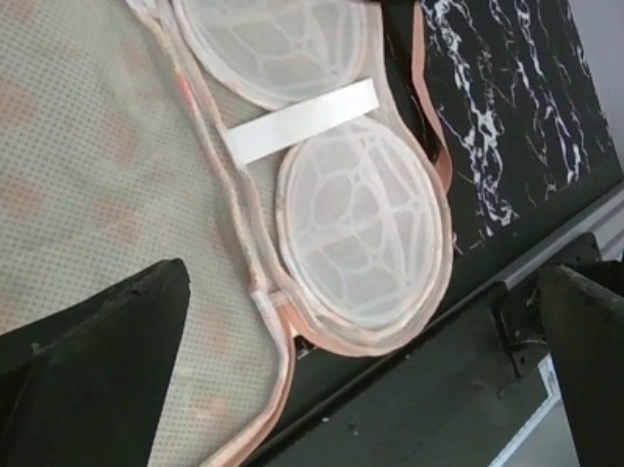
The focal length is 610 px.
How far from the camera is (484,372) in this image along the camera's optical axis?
19.64 inches

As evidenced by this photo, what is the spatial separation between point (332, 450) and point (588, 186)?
440 mm

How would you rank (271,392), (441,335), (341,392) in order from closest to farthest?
1. (271,392)
2. (341,392)
3. (441,335)

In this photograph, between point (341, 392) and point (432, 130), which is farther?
point (432, 130)

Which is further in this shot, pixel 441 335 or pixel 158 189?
pixel 441 335

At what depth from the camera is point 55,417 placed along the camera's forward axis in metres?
0.093

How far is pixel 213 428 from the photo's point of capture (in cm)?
34.8

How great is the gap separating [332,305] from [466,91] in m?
0.263

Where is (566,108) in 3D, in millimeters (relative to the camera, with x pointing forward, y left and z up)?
(648, -284, 139)

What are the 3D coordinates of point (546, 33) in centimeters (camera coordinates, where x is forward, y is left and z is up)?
(64.0, -26.0, 22.2)

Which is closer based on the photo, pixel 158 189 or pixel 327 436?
pixel 158 189

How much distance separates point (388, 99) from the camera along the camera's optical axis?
0.453m

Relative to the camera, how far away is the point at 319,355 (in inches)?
15.93

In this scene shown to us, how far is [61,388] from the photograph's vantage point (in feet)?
0.307

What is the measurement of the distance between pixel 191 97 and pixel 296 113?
66 millimetres

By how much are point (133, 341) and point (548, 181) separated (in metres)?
0.563

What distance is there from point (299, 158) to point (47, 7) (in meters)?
0.158

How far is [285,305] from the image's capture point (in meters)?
0.369

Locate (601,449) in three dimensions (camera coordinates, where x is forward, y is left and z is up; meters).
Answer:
(0.106, -0.052, -0.039)

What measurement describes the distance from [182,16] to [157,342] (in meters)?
0.262

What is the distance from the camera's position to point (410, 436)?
17.27 inches

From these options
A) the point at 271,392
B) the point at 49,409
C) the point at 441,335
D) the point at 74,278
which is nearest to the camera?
the point at 49,409

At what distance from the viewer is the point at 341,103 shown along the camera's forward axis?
407 mm
